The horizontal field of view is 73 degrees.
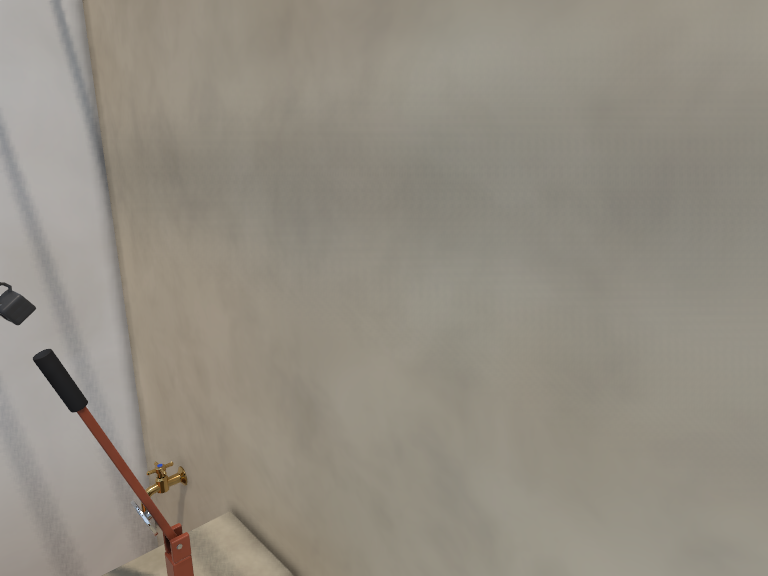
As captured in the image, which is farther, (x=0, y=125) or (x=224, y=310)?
(x=0, y=125)

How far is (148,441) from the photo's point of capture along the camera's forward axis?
1641 millimetres

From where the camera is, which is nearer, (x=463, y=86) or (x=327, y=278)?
(x=463, y=86)

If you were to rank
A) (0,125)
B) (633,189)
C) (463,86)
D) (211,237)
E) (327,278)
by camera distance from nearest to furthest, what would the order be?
(633,189) < (463,86) < (327,278) < (211,237) < (0,125)

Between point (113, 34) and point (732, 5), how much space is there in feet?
4.320

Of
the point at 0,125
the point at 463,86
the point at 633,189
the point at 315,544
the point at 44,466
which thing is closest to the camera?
the point at 633,189

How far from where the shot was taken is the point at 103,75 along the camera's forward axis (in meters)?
1.341

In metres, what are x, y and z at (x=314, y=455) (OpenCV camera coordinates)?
(-0.122, 0.294, 0.903)

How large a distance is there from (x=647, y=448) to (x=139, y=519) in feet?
5.747

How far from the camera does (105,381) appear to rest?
5.140 feet

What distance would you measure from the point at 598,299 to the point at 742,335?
11.4cm

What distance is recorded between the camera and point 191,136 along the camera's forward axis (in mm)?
1032

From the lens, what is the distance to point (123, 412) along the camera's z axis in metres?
1.621

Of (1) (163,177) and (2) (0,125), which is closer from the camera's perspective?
(1) (163,177)

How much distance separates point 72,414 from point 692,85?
66.76 inches

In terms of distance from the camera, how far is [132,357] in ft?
5.264

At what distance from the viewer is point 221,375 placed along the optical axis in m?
1.134

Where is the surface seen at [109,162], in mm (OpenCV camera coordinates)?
(-762, -348, 1431)

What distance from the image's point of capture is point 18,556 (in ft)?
4.878

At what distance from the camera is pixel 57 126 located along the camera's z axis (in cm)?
136.8

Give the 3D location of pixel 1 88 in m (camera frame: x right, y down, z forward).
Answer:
(-0.946, -0.493, 1.275)

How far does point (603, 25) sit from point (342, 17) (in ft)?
1.148

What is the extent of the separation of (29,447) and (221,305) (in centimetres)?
87.3
